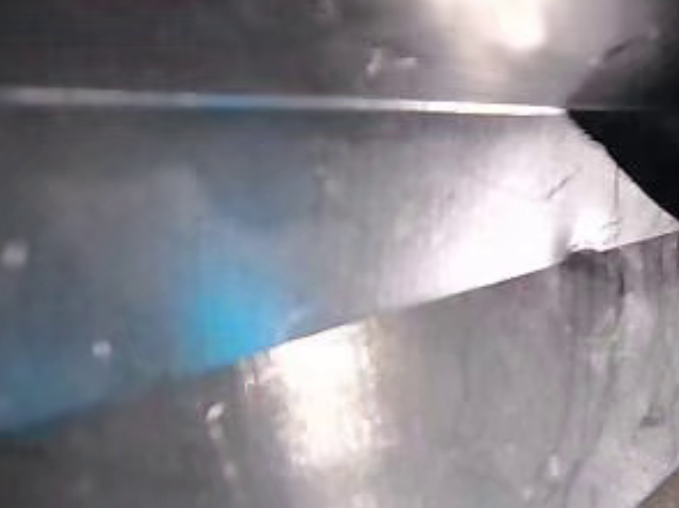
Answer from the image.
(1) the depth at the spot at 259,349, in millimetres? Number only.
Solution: 70
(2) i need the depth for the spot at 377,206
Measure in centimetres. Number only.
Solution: 8
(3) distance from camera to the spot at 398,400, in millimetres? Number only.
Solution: 76
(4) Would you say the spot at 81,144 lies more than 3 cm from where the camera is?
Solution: Yes.
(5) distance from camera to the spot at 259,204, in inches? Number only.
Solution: 3
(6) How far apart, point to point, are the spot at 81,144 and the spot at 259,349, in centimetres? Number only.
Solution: 2
